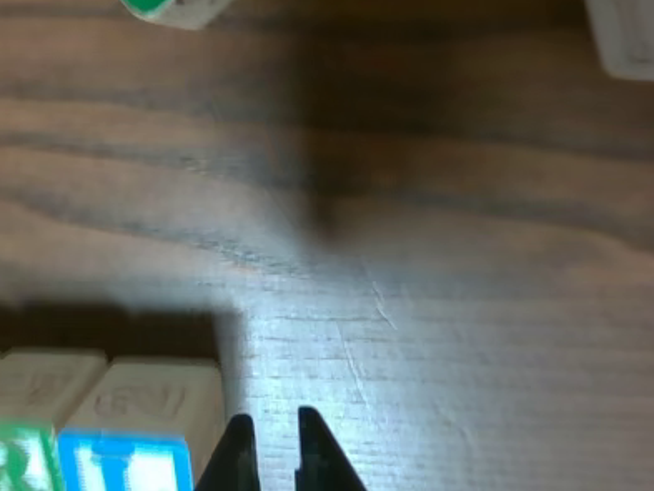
camera-to-point [498, 285] distance:
12 cm
depth of point [378, 115]:
11 cm
point [265, 15] distance to camera:
11 cm
point [155, 300] camera distance:
13 cm
point [62, 471] depth:
11 cm
